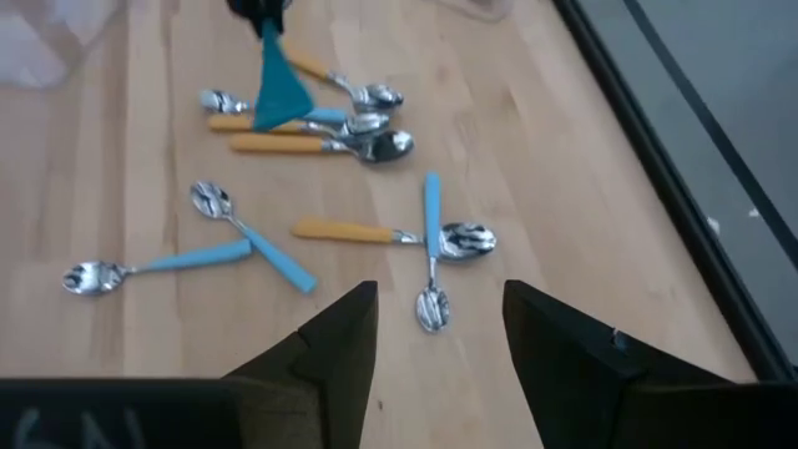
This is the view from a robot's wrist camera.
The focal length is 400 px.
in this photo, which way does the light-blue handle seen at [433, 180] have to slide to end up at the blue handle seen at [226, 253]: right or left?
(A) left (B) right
(A)
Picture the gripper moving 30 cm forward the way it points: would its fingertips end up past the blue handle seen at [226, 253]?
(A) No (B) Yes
(B)
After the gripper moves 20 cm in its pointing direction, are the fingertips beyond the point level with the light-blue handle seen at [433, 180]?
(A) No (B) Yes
(A)
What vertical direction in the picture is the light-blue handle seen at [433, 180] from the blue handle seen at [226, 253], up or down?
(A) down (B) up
(B)
